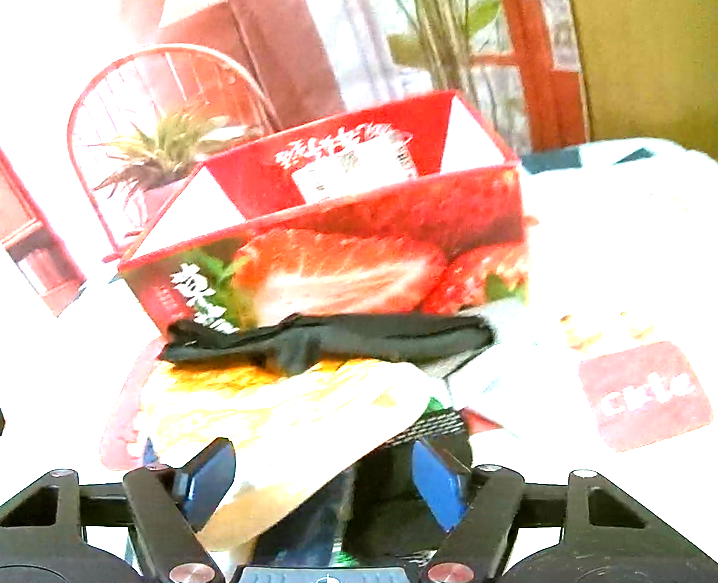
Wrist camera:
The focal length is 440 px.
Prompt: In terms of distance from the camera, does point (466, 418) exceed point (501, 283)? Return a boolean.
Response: False

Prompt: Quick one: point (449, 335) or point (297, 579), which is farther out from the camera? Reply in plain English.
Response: Between point (297, 579) and point (449, 335), the greater distance from the camera belongs to point (449, 335).

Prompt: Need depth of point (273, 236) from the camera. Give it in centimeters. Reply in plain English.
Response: In this image, the depth of point (273, 236) is roughly 29.6 cm.

